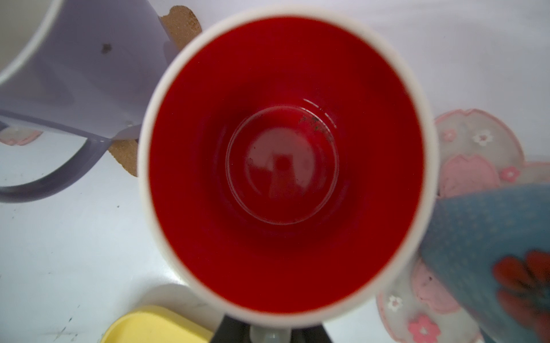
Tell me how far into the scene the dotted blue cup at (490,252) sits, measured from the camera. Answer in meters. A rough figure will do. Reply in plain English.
The z-distance from the camera to the dotted blue cup at (490,252) is 0.08m.

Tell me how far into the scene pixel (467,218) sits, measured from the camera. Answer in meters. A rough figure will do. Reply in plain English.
The z-distance from the camera to pixel (467,218) is 0.09m.

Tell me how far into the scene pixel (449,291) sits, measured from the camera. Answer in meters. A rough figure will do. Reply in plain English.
The z-distance from the camera to pixel (449,291) is 0.11m.

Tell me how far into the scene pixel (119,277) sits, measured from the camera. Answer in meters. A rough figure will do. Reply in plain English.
The z-distance from the camera to pixel (119,277) is 0.15m.

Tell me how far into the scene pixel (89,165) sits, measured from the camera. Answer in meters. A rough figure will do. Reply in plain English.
The z-distance from the camera to pixel (89,165) is 0.12m.

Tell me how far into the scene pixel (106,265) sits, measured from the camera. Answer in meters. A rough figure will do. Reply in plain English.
The z-distance from the camera to pixel (106,265) is 0.15m.

